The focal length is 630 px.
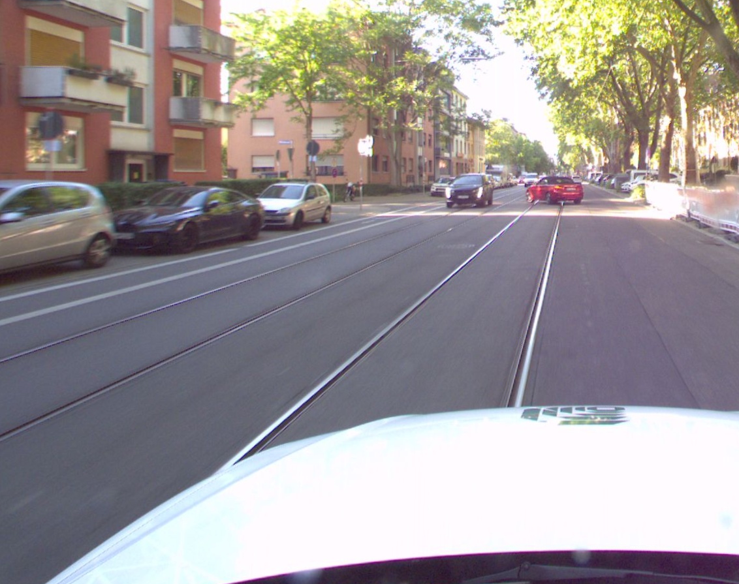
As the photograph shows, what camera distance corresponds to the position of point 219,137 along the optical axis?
3043 cm

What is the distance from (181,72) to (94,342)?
22907 mm

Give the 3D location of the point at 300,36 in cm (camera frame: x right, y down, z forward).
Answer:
(-394, -1474, 3796)

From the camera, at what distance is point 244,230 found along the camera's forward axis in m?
18.5

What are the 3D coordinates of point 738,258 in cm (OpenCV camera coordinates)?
(675, -46, 1053)

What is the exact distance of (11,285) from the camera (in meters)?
11.9

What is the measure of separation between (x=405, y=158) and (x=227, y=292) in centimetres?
5311

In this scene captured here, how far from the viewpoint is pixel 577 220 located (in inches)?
773

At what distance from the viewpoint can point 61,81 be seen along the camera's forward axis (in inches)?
801

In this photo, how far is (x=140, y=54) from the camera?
25.4m

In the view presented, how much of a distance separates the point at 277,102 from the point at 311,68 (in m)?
10.6

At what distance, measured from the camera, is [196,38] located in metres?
26.0

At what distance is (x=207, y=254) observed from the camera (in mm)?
15052

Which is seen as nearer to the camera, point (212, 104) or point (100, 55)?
point (100, 55)

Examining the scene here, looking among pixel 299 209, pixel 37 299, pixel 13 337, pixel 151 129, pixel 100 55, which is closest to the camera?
pixel 13 337

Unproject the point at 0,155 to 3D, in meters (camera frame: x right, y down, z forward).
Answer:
(-9.45, -3.91, 20.48)

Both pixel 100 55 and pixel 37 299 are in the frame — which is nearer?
pixel 37 299

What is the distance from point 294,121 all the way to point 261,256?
39698 millimetres

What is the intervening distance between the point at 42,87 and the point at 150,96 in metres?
5.80

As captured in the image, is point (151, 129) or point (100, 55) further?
point (151, 129)

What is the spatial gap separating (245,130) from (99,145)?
96.9 ft

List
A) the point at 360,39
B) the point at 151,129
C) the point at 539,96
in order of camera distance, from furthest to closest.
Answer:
1. the point at 539,96
2. the point at 360,39
3. the point at 151,129

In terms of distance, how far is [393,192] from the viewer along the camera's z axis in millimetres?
48909
